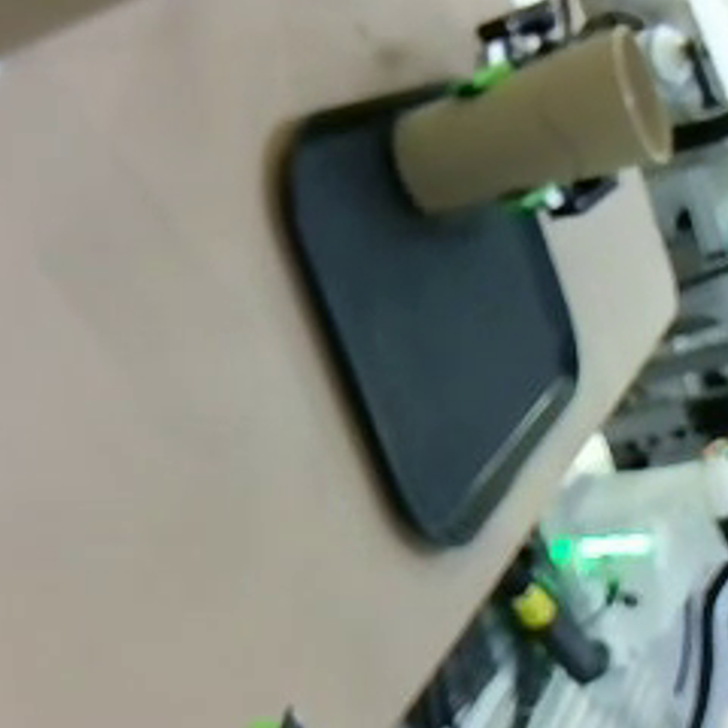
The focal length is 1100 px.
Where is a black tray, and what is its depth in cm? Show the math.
Location: (444, 310)
Edges: (368, 103), (508, 484)
Apparent size = √((508 − 368)² + (484 − 103)²) = 406 px
Physical size ≈ 26.1 cm
Depth = focal length × physical size / apparent size = 1100 × 26.1 / 406 = 70.7 cm
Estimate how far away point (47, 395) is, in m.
0.393
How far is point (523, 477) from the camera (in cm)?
75.9
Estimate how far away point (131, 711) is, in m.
0.393
